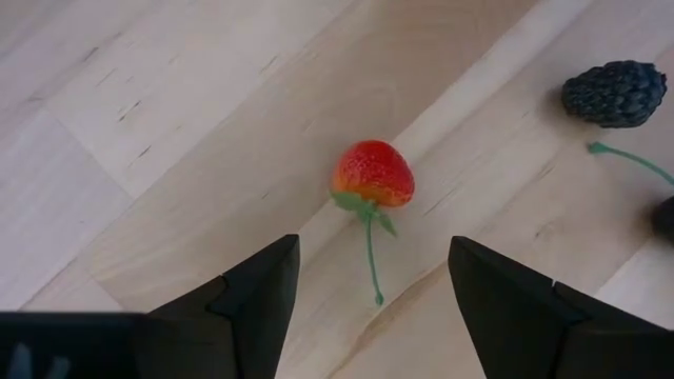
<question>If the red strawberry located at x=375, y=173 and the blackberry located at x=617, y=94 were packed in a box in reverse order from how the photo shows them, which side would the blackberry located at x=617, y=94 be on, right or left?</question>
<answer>left</answer>
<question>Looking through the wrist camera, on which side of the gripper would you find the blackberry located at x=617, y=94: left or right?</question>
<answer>right</answer>
